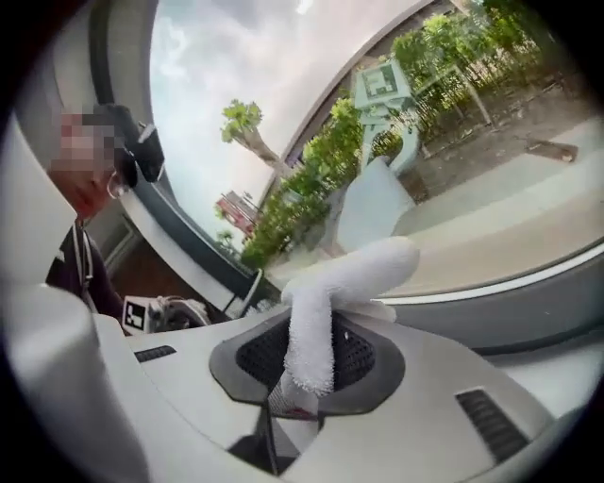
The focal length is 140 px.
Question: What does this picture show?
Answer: It shows a fluffy duster-like object on a vehicle's dashboard beneath the windshield, with a person at the left and greenery outside.

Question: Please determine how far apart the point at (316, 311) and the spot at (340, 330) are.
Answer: roughly 0.8 inches

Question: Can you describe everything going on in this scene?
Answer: This is a fisheye view along the dashboard of a vehicle, with a fluffy duster-like object resting over a dark vent. A person with a blurred face is at the left, near a device bearing a black-and-white marker. Through the windshield there are green bushes, a tree and a cloudy sky, and the glass shows a reflection of a gripper-like device.

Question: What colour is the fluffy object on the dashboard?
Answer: The fluffy object is white.

